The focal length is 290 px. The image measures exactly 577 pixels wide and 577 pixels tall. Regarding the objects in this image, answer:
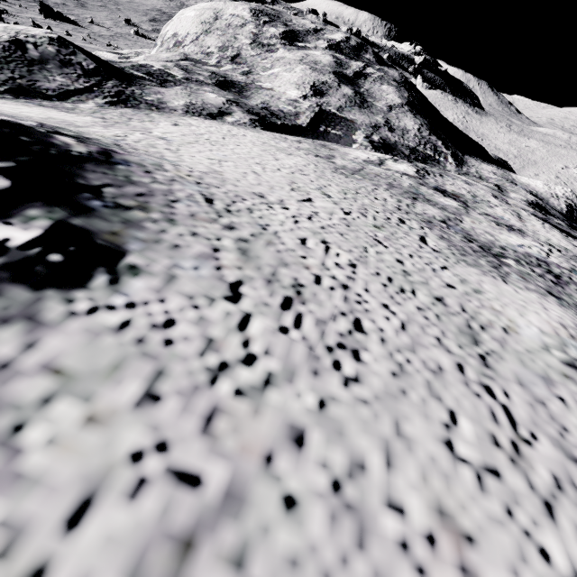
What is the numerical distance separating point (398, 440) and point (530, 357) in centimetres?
47

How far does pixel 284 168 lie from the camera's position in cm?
136

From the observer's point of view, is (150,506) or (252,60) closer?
(150,506)

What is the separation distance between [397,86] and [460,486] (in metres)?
5.02

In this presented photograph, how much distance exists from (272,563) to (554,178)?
57525mm

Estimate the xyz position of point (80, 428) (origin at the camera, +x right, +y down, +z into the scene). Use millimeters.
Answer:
(-214, 144, 297)

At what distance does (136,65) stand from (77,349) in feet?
11.9

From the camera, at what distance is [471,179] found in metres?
2.43

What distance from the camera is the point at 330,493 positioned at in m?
0.32

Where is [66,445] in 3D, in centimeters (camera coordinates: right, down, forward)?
(-22, 15, 28)

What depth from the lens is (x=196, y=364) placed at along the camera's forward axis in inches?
15.3

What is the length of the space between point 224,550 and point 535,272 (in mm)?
1416

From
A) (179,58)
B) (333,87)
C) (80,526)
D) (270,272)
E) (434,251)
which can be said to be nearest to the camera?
(80,526)

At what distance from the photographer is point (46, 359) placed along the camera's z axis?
34 cm

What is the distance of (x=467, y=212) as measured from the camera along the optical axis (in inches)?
61.6

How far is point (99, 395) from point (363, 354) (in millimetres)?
385

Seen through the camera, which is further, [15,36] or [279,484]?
[15,36]

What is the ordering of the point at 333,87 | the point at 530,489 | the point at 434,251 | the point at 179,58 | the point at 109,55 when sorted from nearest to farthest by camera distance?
the point at 530,489 < the point at 434,251 < the point at 333,87 < the point at 179,58 < the point at 109,55

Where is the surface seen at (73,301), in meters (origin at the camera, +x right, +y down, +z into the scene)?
(-0.30, 0.02, 0.40)

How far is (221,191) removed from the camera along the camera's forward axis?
906 millimetres

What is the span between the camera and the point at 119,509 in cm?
26

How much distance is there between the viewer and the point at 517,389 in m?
0.56

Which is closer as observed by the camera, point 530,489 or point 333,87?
point 530,489
